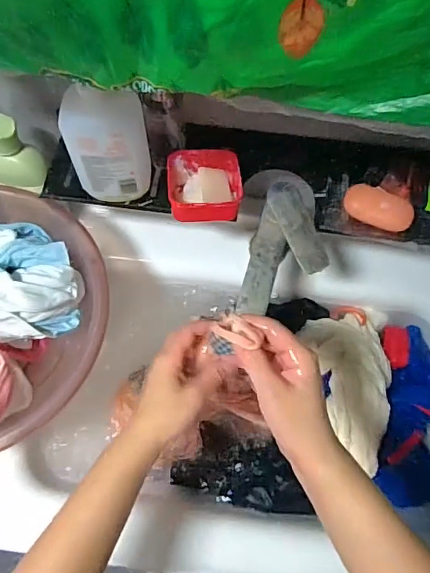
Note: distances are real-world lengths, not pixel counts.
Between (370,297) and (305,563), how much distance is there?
0.372 meters

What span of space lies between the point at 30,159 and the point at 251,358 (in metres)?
0.422

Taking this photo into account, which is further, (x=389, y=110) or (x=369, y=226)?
(x=369, y=226)

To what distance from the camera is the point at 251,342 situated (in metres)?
0.374

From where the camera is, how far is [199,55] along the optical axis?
258 mm

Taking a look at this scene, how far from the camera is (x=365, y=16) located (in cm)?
23.0

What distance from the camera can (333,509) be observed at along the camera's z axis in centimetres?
36.4

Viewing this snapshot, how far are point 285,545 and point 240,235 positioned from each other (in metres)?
0.427

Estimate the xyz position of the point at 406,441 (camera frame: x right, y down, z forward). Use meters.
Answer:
(0.261, 0.210, 0.636)

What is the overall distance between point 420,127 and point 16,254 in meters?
0.480

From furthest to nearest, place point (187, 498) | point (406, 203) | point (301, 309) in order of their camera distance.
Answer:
point (301, 309) > point (187, 498) > point (406, 203)

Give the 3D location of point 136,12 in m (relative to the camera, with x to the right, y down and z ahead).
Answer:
(-0.043, -0.152, 0.239)

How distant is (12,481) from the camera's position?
645 millimetres

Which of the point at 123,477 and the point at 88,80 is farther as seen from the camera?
the point at 123,477

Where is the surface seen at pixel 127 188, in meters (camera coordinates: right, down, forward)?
(-0.105, -0.119, 0.532)

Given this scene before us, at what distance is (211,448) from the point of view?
639 millimetres

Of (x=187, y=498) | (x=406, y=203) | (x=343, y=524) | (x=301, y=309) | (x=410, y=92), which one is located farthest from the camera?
(x=301, y=309)

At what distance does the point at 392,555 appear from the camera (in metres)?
0.347

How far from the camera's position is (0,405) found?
1.664 ft

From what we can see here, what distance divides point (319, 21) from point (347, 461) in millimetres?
315

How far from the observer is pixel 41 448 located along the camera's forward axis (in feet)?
2.052

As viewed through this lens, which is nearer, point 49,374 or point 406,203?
point 406,203

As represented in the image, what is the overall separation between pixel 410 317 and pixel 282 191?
315 millimetres
